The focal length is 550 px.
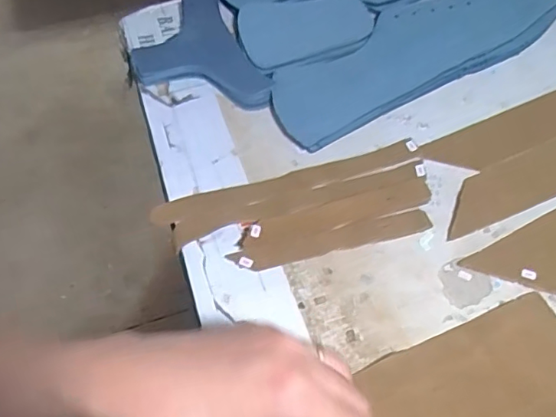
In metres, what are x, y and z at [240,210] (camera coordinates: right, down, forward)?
(-0.026, 0.001, 0.375)

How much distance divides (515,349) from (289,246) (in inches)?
5.69

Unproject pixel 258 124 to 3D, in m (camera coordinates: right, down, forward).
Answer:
(-0.015, -0.064, 0.422)

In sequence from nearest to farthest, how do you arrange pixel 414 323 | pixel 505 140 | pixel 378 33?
pixel 414 323, pixel 505 140, pixel 378 33

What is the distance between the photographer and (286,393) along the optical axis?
0.758 feet

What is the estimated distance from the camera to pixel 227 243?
363 mm

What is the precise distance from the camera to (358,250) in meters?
0.357

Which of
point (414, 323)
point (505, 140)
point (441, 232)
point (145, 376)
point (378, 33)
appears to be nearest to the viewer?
point (145, 376)

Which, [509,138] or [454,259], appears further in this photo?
[509,138]

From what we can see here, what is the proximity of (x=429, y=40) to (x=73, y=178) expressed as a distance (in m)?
1.239

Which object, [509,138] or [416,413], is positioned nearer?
[416,413]

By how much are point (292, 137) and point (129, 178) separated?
115.0cm

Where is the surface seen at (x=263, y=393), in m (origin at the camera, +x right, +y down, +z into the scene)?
(-0.006, 0.077, 0.230)

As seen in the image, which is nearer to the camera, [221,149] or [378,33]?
[221,149]

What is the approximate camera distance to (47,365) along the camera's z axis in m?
0.265

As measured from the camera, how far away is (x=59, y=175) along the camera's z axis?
4.899ft

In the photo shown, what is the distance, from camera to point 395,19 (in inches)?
18.34

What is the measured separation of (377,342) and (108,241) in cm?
122.8

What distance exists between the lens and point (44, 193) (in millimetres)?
1484

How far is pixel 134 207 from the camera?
145.5 centimetres

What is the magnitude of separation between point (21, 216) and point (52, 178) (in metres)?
0.127

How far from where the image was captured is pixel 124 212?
145.3 centimetres

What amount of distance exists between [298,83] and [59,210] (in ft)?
3.927
